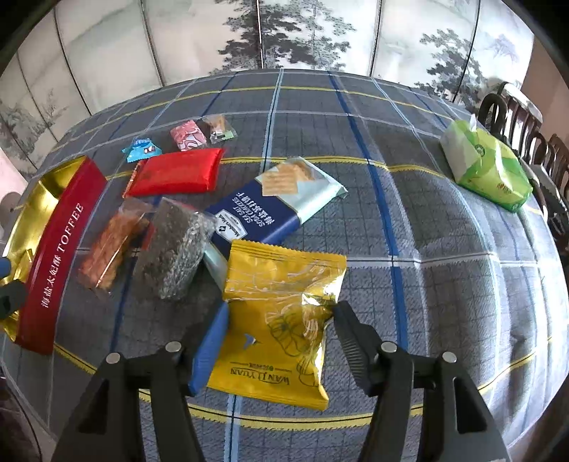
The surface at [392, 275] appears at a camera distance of fourteen centimetres.
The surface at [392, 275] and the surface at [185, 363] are fourteen centimetres apart.
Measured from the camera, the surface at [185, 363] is seven centimetres away.
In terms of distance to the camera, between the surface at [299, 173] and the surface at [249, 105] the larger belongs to the surface at [249, 105].
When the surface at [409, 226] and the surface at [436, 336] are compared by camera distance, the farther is the surface at [409, 226].
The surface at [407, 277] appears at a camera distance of fourteen centimetres.
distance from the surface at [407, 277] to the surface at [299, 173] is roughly twelve centimetres
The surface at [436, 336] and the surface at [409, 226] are nine centimetres apart.
